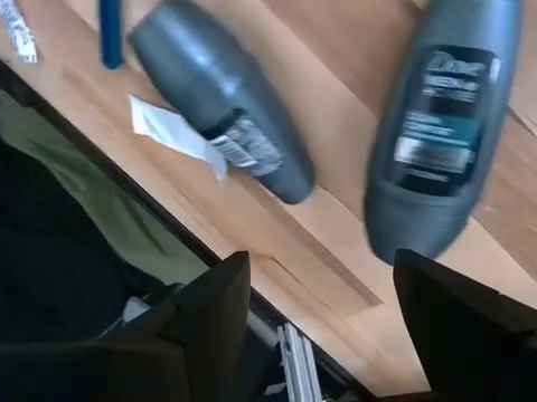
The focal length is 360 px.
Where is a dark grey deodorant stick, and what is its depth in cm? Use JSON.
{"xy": [437, 123], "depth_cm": 12.5}
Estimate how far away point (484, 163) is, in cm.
12.8
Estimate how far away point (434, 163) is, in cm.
12.9
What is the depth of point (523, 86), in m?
0.14
